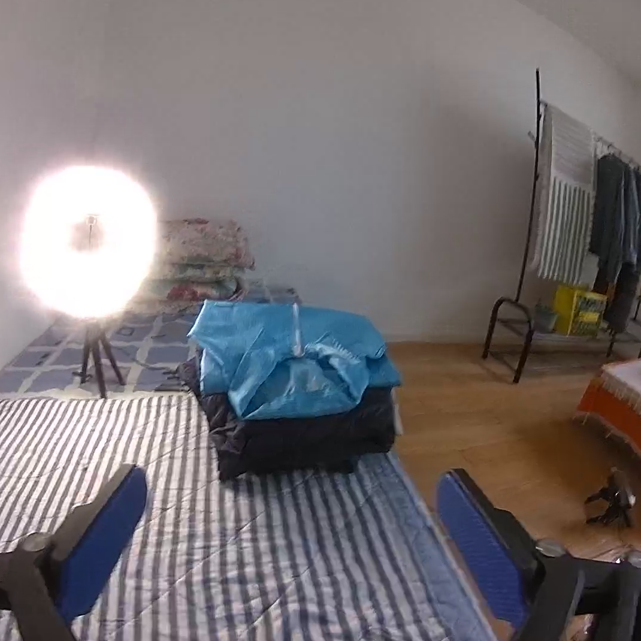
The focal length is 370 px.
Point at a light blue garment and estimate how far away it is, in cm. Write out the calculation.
Pixel: (278, 359)
Edge pixels: (203, 359), (394, 366)
Size in the image = √((394 − 203)² + (366 − 359)²) = 191 px
Real size ≈ 32.9 cm
Depth = focal length × real size ÷ size in the image = 370 × 32.9 ÷ 191 = 63.7 cm
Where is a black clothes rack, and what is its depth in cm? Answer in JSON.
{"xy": [520, 324], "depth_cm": 172.1}
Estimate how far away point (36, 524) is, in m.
0.430
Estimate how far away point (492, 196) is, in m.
1.676
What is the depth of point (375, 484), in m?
0.589
